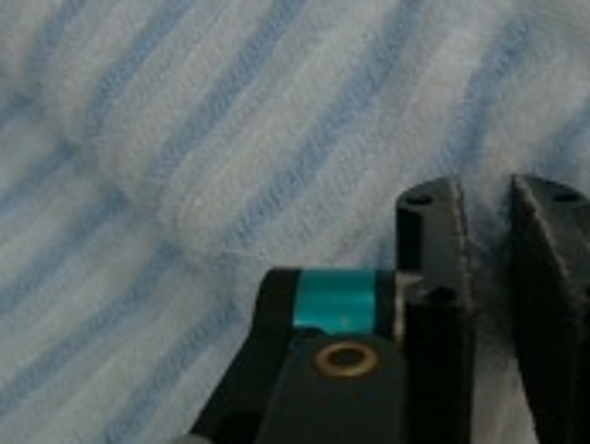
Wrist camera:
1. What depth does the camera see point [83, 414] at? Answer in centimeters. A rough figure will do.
12 cm
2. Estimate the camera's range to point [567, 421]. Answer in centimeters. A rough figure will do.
7 cm
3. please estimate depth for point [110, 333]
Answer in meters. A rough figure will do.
0.13 m
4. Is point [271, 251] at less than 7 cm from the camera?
No
